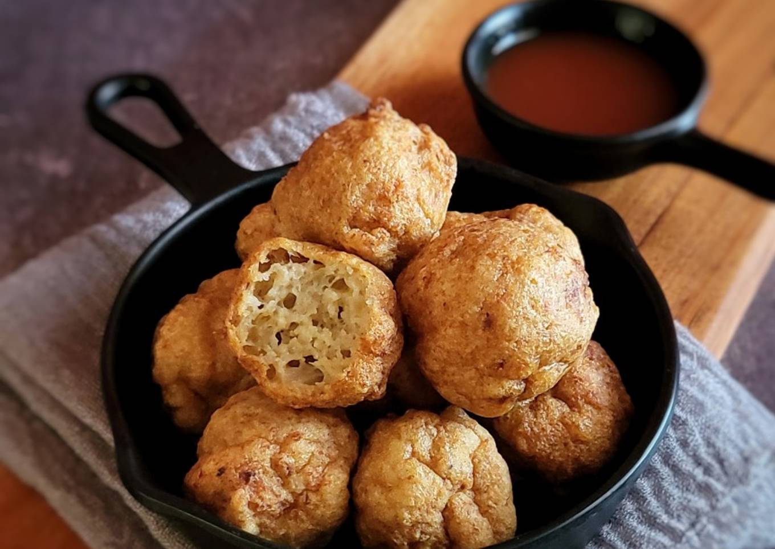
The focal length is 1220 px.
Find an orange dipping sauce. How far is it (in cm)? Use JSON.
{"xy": [581, 84], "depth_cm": 43.0}
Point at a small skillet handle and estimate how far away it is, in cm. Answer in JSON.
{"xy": [175, 159], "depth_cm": 34.2}
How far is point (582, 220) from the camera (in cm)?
32.8
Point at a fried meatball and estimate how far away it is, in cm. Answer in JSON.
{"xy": [497, 312], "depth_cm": 27.2}
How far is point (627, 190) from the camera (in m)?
0.402
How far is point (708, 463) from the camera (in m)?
0.337
